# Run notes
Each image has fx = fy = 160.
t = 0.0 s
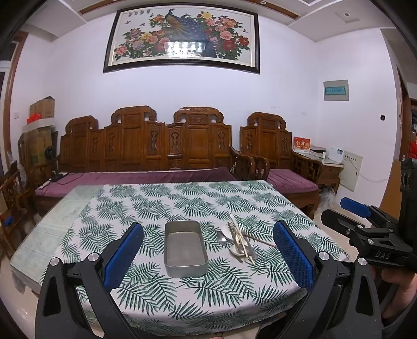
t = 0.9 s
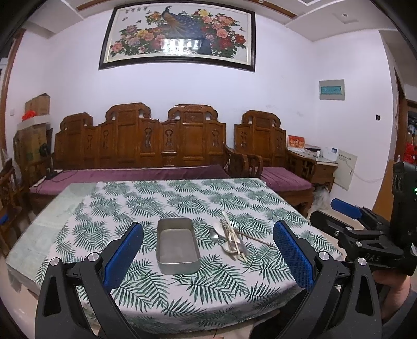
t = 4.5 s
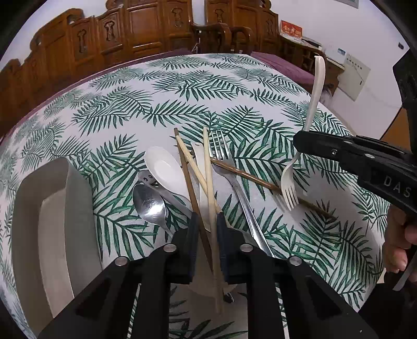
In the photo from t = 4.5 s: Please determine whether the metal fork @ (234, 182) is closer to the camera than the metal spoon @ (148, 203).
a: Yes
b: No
b

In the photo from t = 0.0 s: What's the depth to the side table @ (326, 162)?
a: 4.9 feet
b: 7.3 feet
a

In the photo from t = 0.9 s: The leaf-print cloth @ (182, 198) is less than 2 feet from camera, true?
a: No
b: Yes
a

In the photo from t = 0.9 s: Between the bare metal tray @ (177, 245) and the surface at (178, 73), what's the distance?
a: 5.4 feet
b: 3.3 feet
a

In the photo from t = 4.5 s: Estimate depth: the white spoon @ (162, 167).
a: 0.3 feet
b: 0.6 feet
b

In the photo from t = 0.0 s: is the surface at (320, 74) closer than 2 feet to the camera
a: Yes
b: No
b

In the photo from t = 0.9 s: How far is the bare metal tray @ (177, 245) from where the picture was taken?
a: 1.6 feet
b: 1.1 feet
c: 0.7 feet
a

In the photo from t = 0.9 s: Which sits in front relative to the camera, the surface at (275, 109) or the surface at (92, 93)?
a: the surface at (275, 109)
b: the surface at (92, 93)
b

